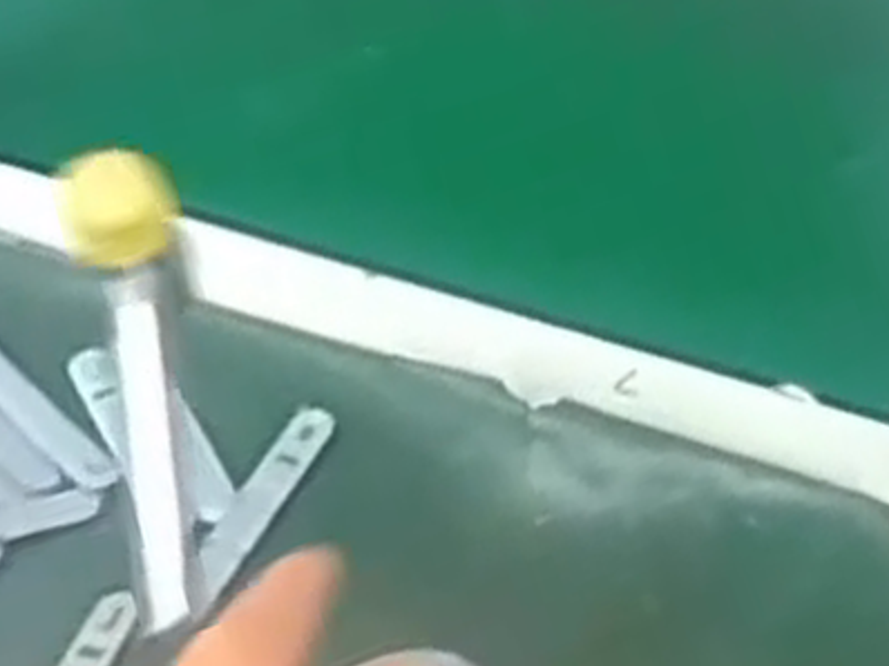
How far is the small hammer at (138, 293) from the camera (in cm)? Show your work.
Opposite edges: (102, 150), (199, 615)
Physical span across the line of sight ≈ 11.5 cm
Apparent span = √((199 - 102)² + (615 - 150)²) = 475 px
Focal length ≈ 1730 px
Depth = focal length · physical span / apparent span = 1730 · 11.5 / 475 = 41.9 cm
